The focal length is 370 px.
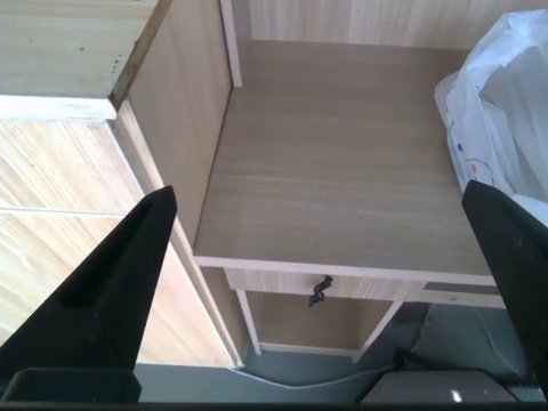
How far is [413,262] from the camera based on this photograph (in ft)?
1.567

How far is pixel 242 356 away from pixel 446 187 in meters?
0.714

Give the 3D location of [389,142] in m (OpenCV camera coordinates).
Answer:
(0.180, -0.097, 0.597)

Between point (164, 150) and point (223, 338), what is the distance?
0.518 meters

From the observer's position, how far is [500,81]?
23.60 inches

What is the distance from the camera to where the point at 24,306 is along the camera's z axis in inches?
26.07

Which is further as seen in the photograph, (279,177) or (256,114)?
(256,114)

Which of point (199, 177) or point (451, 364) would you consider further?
point (451, 364)

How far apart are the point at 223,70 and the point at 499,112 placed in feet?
1.414

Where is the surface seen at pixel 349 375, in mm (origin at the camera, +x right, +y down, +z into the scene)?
(211, 475, 1056)

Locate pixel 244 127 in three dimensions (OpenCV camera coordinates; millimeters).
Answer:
(-47, -123, 615)

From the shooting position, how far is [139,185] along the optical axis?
345 millimetres

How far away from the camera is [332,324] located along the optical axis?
103.2 centimetres

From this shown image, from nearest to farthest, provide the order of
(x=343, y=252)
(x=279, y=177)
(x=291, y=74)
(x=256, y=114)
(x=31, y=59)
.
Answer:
(x=31, y=59)
(x=343, y=252)
(x=279, y=177)
(x=256, y=114)
(x=291, y=74)

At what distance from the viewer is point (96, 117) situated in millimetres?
277

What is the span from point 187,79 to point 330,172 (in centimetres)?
23.9

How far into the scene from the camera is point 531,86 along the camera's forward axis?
0.574 m

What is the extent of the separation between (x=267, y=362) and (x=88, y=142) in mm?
929

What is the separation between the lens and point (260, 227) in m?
0.508

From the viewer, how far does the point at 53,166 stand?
0.330m

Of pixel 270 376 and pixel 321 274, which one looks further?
pixel 270 376

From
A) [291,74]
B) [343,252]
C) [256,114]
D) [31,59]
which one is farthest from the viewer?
[291,74]

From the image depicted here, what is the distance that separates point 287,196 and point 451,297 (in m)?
0.297
